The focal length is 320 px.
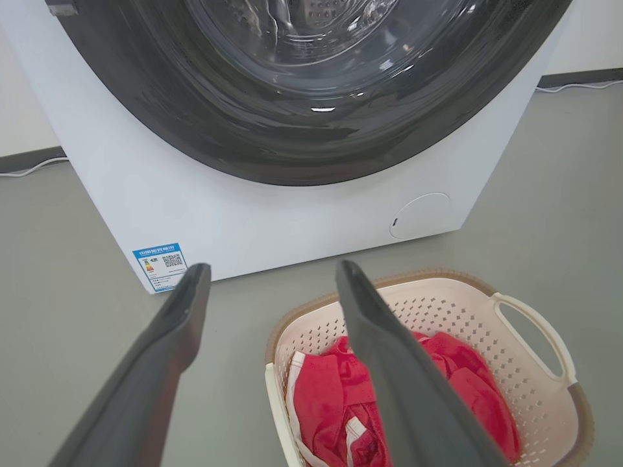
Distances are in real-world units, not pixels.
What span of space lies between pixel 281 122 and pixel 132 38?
15.8cm

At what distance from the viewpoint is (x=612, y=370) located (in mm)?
497

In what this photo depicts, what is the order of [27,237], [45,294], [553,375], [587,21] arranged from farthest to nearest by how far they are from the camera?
1. [587,21]
2. [27,237]
3. [45,294]
4. [553,375]

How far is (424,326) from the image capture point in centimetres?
47.8

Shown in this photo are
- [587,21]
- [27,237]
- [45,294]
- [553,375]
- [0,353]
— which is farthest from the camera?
[587,21]

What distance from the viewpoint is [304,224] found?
0.501 metres

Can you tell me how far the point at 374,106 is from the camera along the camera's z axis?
1.259ft

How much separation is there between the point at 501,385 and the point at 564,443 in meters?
0.096

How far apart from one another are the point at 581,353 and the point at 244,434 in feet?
1.742

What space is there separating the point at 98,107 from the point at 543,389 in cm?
54.9

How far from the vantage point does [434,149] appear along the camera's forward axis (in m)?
0.480

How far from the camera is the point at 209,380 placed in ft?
1.447

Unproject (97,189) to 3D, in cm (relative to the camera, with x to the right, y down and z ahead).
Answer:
(-25.4, -5.4, 35.6)

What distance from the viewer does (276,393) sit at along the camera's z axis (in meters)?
0.306

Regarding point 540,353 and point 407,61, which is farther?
point 540,353

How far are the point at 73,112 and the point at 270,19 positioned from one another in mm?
220

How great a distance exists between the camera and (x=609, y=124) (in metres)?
1.153

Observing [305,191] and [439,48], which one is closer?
[439,48]

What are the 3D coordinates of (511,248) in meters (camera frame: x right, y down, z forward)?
(0.411, 0.033, 0.689)

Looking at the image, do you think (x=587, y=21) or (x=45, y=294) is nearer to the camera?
(x=45, y=294)

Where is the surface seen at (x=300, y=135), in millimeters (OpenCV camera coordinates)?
(-13, -110, 367)

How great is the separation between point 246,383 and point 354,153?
0.350m

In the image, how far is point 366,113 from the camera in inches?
15.08
